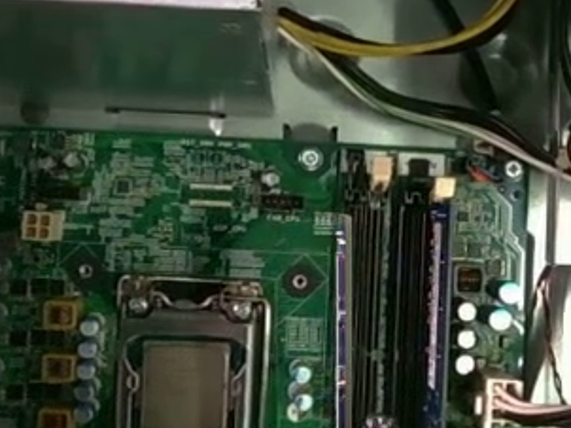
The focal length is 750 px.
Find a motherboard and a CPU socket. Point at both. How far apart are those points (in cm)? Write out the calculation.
Motherboard: at (114, 330), depth ≈ 26.1 cm
CPU socket: at (190, 336), depth ≈ 25.7 cm
Offset across the image ≈ 2.7 cm
Depth offset = 26.1 - 25.7 = 0.4 cm
Total distance = √(offset across the image² + depth offset²) = √(2.7² + 0.4²) = 2.7 cm
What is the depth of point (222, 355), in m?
0.256
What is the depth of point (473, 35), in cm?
22.7
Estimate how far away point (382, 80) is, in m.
0.277
